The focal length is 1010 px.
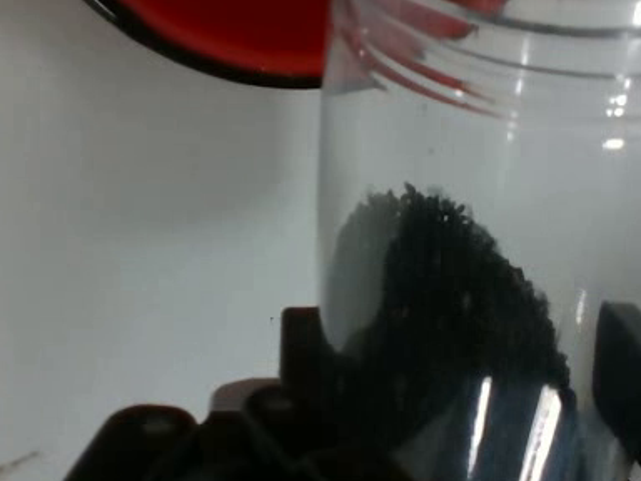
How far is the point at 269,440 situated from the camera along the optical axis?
0.133 m

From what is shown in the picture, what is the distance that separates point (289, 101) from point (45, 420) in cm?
13.0

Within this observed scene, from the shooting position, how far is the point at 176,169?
312 millimetres

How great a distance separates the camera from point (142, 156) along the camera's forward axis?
1.000 feet

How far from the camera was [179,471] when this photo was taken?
134 millimetres

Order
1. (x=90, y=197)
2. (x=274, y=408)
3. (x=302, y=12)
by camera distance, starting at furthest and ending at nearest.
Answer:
(x=90, y=197)
(x=302, y=12)
(x=274, y=408)

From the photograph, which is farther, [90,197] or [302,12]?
[90,197]

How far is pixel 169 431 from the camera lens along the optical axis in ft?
0.451

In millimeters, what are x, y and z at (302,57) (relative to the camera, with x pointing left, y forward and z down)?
(4, 248, -45)

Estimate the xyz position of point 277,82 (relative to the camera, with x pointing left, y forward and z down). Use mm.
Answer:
(10, 245, -38)

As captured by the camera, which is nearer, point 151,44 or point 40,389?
point 151,44

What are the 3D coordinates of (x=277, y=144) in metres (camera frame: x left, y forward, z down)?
(0.014, 0.326, -0.031)

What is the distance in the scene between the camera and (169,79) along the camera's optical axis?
0.978 ft

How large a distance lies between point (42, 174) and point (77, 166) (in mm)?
10

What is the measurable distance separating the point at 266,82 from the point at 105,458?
132mm

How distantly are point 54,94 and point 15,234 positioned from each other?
0.044 metres

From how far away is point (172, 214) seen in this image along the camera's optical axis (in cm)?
31.9

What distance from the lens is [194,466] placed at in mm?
137

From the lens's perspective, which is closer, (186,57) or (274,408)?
(274,408)

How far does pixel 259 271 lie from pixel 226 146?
49 millimetres

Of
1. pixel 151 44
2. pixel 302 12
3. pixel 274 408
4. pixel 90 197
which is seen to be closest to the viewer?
pixel 274 408

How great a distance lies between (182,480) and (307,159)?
0.209 m

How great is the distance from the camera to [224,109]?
31.1 centimetres
